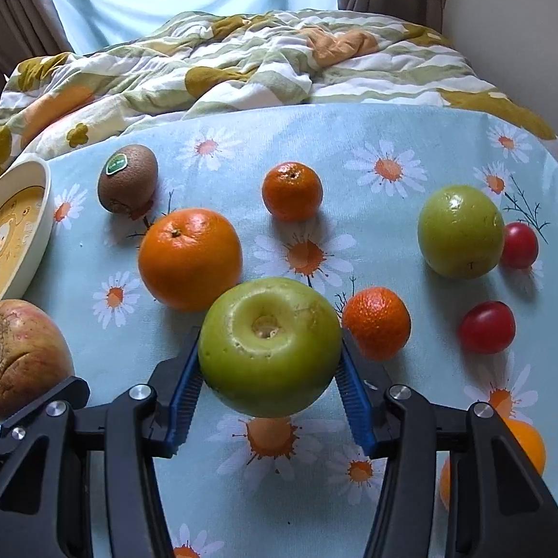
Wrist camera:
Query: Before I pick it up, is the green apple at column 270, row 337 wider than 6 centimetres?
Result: no
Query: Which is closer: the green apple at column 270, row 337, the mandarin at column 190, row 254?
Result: green apple
